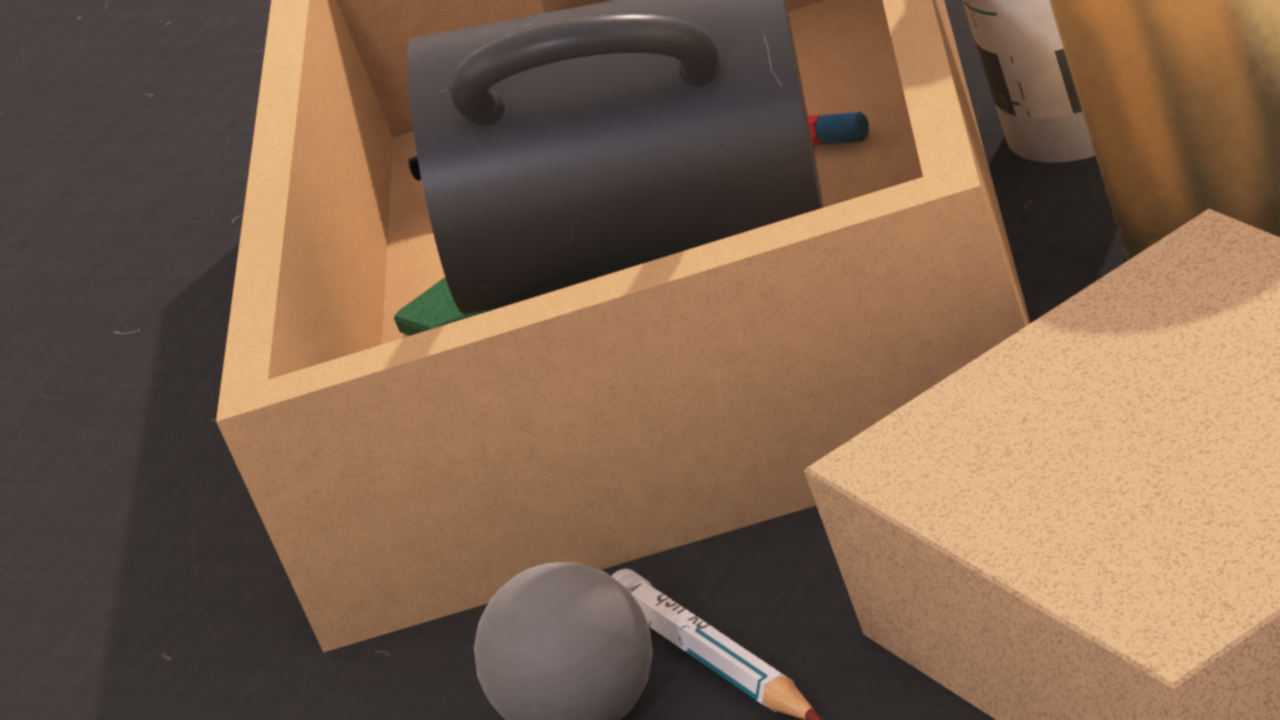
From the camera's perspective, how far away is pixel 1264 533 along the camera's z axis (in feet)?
2.449

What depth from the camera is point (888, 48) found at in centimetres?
110.6

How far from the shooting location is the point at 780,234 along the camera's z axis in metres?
0.874

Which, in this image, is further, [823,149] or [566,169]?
[823,149]

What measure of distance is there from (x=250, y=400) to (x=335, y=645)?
2.93 inches

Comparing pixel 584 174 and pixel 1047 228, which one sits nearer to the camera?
pixel 584 174

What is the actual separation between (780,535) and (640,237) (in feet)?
0.289

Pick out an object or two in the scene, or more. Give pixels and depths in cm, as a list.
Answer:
- mug [605, 139]: 91.3 cm
- pencil [716, 649]: 85.1 cm

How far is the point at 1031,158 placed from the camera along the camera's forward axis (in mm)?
1021

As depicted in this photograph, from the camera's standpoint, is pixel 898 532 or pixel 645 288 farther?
pixel 645 288

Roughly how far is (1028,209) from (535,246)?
0.157m

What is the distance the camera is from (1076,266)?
96.4 centimetres

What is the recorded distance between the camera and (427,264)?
1084 mm

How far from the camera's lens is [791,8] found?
45.30 inches

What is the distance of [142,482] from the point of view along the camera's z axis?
1.033 meters

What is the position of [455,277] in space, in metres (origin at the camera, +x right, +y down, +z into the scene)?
(-0.049, -0.022, 0.930)

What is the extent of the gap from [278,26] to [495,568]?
0.247 m

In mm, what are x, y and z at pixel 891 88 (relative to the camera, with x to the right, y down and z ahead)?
(77, -83, 1082)
